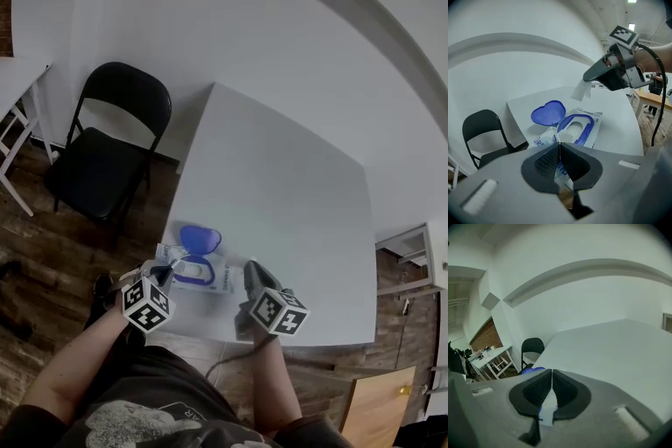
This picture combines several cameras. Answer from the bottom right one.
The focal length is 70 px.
pixel (614, 333) range from camera: 427 millimeters.
pixel (593, 314) range from camera: 726 millimeters.
pixel (612, 355) range from camera: 256 millimeters.
pixel (527, 307) range from camera: 818 millimeters.
